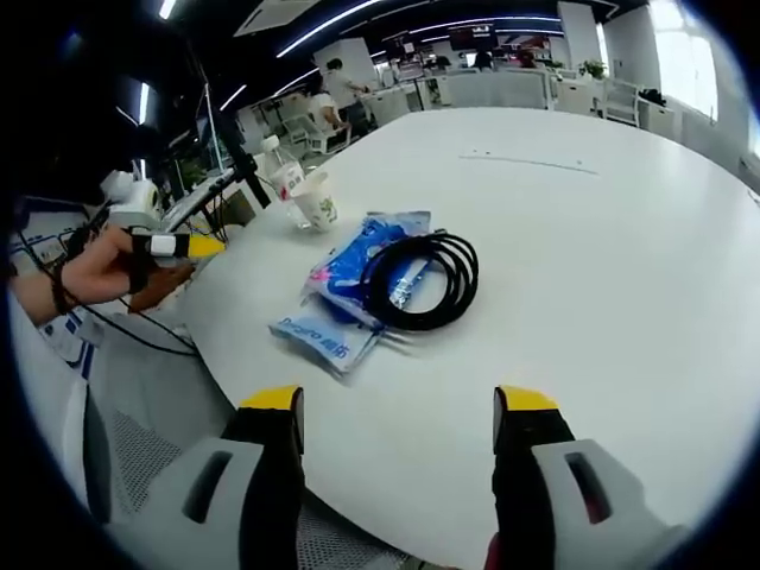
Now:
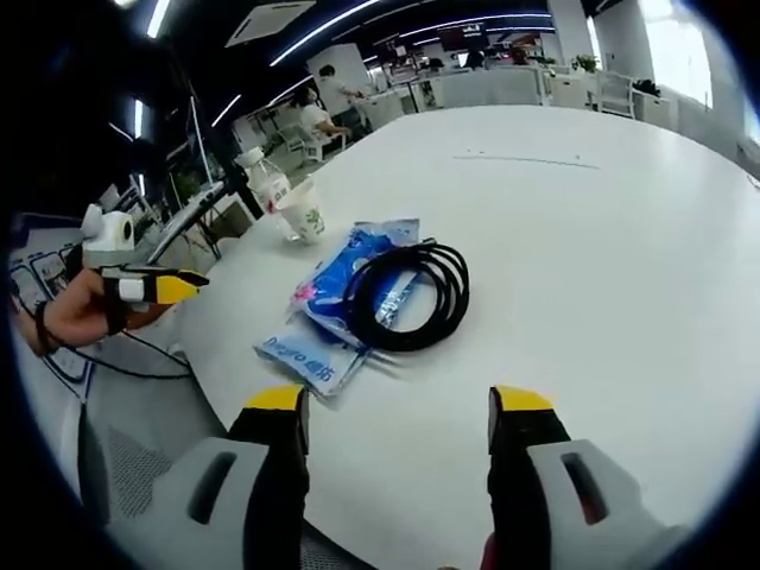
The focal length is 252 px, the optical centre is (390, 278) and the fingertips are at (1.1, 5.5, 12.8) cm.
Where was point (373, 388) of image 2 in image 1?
[386, 367]
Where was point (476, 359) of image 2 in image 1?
[484, 341]
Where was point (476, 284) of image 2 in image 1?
[484, 276]
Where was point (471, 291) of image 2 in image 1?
[479, 280]
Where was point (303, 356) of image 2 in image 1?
[318, 335]
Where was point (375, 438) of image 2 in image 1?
[388, 414]
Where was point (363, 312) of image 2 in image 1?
[378, 295]
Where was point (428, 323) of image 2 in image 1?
[439, 306]
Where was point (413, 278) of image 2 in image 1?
[425, 266]
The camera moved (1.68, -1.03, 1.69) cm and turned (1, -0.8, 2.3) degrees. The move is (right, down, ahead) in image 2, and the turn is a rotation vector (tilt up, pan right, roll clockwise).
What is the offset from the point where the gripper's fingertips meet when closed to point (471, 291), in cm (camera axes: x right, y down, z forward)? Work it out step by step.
Match in image 1: (479, 280)
Lens distortion: small
Without the rotation = (479, 280) rotated by (-1, 0.8, -2.3) degrees = (483, 281)
Disparity in x = 483 − 471 = 12 px
Pixels from centre = 483 − 390 = 93 px
Depth = (focal length × move right − pixels from centre × move ahead) / disparity = (252 × 1.68 − 93 × 1.69) / 12 = (423.36 − 157.17) / 12 = 266.19 / 12 = 22.2 cm
Right of the camera ≈ 7.4 cm
Down from the camera ≈ 1.2 cm
Offset = (right, down, depth) − fingertips = (7.4, 1.2, 22.2) − (1.1, 5.5, 12.8) = (6.3, -4.3, 9.4) cm
If I closed now, would that point be between the fingertips? no
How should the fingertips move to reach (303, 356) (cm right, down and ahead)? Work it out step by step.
Match in image 1: (318, 335)
Lens distortion: too large to triangulate
Estimated depth ≈ 21.4 cm
Right of the camera ≈ -8.0 cm
Down from the camera ≈ 7.3 cm
Offset = (right, down, depth) − fingertips = (-8.0, 7.3, 21.4) − (1.1, 5.5, 12.8) = (-9.1, 1.8, 8.6) cm
If I closed now, would that point be between the fingertips? no
